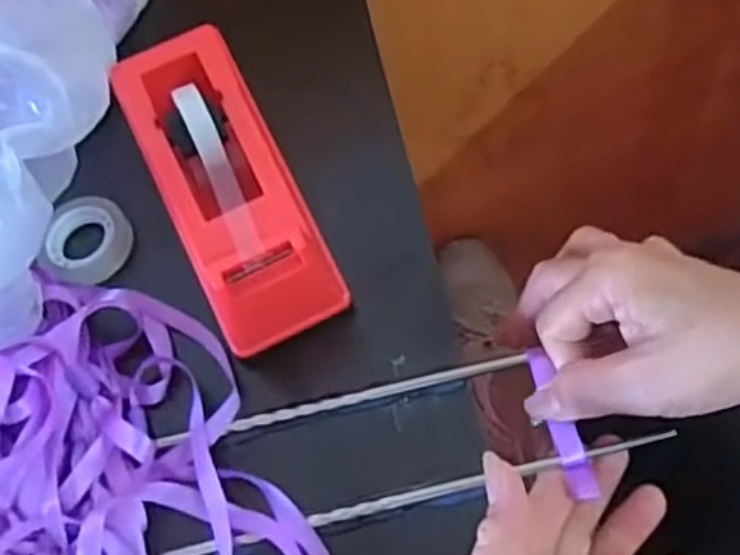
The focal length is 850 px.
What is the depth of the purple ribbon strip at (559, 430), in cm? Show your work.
Endpoints: (534, 348), (588, 499)
Real size ≈ 7.0 cm
Apparent size = √((588 − 534)² + (499 − 348)²) = 160 px
Depth = focal length × real size / apparent size = 850 × 7.0 / 160 = 37.2 cm
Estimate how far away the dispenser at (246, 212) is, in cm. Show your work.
Endpoints: (158, 45), (296, 335)
Real size ≈ 15.6 cm
Apparent size = √((296 − 158)² + (335 − 45)²) = 321 px
Depth = focal length × real size / apparent size = 850 × 15.6 / 321 = 41.3 cm
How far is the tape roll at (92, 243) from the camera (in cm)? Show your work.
Endpoints: (43, 241), (134, 240)
Real size ≈ 4.7 cm
Apparent size = √((134 − 43)² + (241 − 240)²) = 91 px
Depth = focal length × real size / apparent size = 850 × 4.7 / 91 = 43.9 cm
